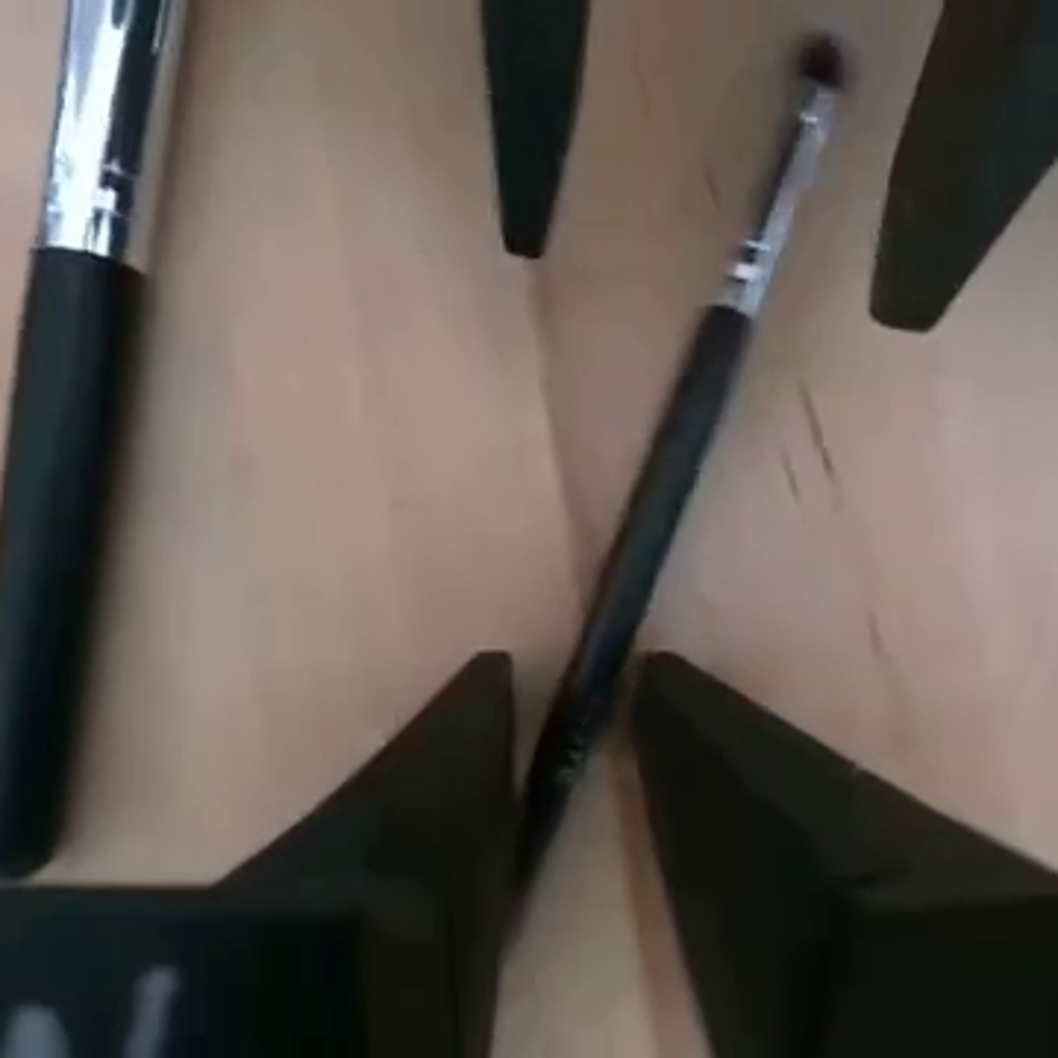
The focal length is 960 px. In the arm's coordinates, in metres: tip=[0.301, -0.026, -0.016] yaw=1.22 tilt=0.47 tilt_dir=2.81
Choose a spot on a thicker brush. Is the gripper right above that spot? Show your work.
Thicker brush: at (66, 504)
Where the gripper would land: (583, 706)
Gap right in the image ≈ -0.052 m
Gap up in the image ≈ 0.022 m
Image right, in the arm's axes = (cos(yaw), sin(yaw)) = (cos(1.22), sin(1.22)) = (0.344, 0.939)
Image up, in the arm's axes = (-sin(yaw), cos(yaw)) = (-0.939, 0.344)
Move = gap right × image right + gap up × image up = -0.052 × (0.344, 0.939) + 0.022 × (-0.939, 0.344) = (-0.039, -0.041) m
New position = tip + move = (0.301, -0.026) + (-0.039, -0.041) = (0.262, -0.067) m
Length of the move = √((-0.039)² + (-0.041)²) = 0.057 m
Lined up (within 0.02 m)? 0.057 ≥ 0.02, so no
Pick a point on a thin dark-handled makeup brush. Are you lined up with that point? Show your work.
Thin dark-handled makeup brush: at (680, 442)
Where the gripper would land: (583, 706)
Gap right in the image ≈ 0.010 m
Gap up in the image ≈ 0.028 m
Image right, in the arm's axes = (cos(yaw), sin(yaw)) = (cos(1.22), sin(1.22)) = (0.344, 0.939)
Image up, in the arm's axes = (-sin(yaw), cos(yaw)) = (-0.939, 0.344)
Move = gap right × image right + gap up × image up = 0.010 × (0.344, 0.939) + 0.028 × (-0.939, 0.344) = (-0.023, 0.019) m
New position = tip + move = (0.301, -0.026) + (-0.023, 0.019) = (0.278, -0.007) m
Length of the move = √((-0.023)² + 0.019²) = 0.030 m
Lined up (within 0.02 m)? 0.030 ≥ 0.02, so no
